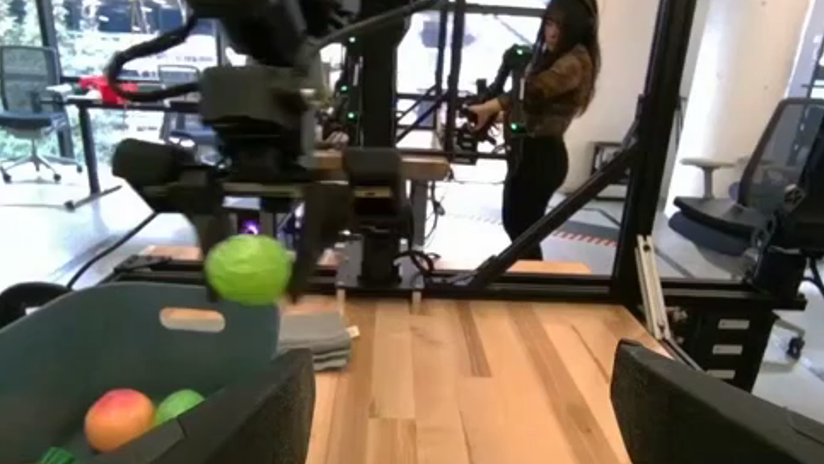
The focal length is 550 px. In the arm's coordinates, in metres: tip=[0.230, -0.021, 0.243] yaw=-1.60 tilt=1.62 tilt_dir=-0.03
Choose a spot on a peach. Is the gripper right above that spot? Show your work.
Peach: at (118, 420)
Where the gripper would land: below the image
Error right in the image ≈ -0.222 m
Error up in the image ≈ 0.277 m
Image right, in the arm's axes = (cos(yaw), sin(yaw)) = (cos(-1.60), sin(-1.60)) = (-0.029, -1.000)
Image up, in the arm's axes = (-sin(yaw), cos(yaw)) = (1.000, -0.029)
Move = error right * image right + error up * image up = -0.222 * (-0.029, -1.000) + 0.277 * (1.000, -0.029) = (0.283, 0.214) m
Goal = tip + move = (0.230, -0.021) + (0.283, 0.214) = (0.513, 0.193) m
Distance to move = sqrt(0.283^2 + 0.214^2) = 0.355 m
Lined up (within 0.02 m)? 0.355 >= 0.02, so no
